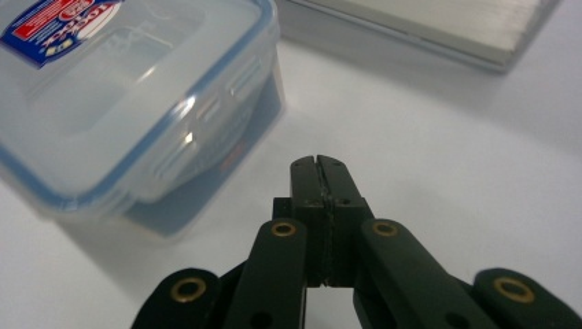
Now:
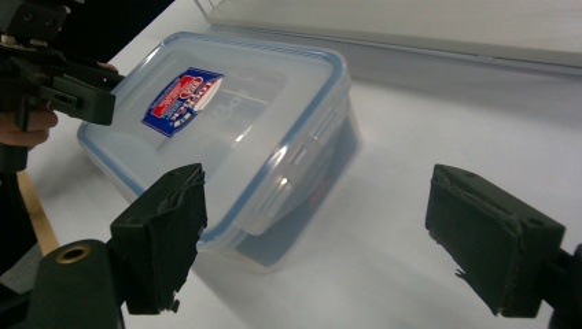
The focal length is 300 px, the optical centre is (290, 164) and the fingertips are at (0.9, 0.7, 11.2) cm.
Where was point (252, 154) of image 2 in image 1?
[151, 101]
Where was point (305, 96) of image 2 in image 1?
[224, 40]
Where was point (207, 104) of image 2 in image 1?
[98, 33]
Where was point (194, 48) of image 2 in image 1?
out of view
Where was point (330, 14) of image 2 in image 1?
out of view
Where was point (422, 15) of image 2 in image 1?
out of view
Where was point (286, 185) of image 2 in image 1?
[191, 144]
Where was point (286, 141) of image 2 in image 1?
[195, 91]
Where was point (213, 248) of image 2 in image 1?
[89, 214]
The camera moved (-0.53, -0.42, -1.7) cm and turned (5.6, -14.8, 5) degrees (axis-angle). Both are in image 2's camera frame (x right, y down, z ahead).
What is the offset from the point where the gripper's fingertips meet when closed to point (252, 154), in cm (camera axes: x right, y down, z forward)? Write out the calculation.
Match in image 1: (151, 101)
Lens distortion: small
Without the rotation = (151, 101) rotated by (-5.6, 14.8, -5) degrees = (235, 143)
Disparity in x = 235 - 252 = -17 px
Pixels from centre = 235 - 290 = -55 px
Depth = (focal length * move right - pixels from centre * move ahead) / disparity = (300 * (-0.53) - (-55) * (-1.7)) / (-17) = (-159 - 93.5) / (-17) = -252.5 / (-17) = 14.9 cm
Right of the camera = (x - centre x) * depth / focal length = (252 - 290) * 14.9 / 300 = -1.9 cm
Down from the camera = (y - centre y) * depth / focal length = (154 - 164) * 14.9 / 300 = -0.5 cm
Offset = (right, down, depth) - fingertips = (-1.9, -0.5, 14.9) - (0.9, 0.7, 11.2) = (-2.8, -1.2, 3.7) cm
Would closing now pinch that exact spot? no
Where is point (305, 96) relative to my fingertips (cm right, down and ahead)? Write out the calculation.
Match in image 1: (224, 40)
Lens distortion: small
Without the rotation = (224, 40) rotated by (-5.6, 14.8, -5) degrees = (295, 78)
Disparity in y = 78 - 96 = -18 px
Pixels from centre = 78 - 164 = -86 px
Depth = (focal length * move down - pixels from centre * move ahead) / disparity = (300 * (-0.42) - (-86) * (-1.7)) / (-18) = (-126 - 146.2) / (-18) = -272.2 / (-18) = 15.1 cm
Right of the camera = (x - centre x) * depth / focal length = (305 - 290) * 15.1 / 300 = 0.8 cm
Down from the camera = (y - centre y) * depth / focal length = (96 - 164) * 15.1 / 300 = -3.4 cm
Offset = (right, down, depth) - fingertips = (0.8, -3.4, 15.1) - (0.9, 0.7, 11.2) = (-0.1, -4.1, 3.9) cm
Would closing now pinch that exact spot? no
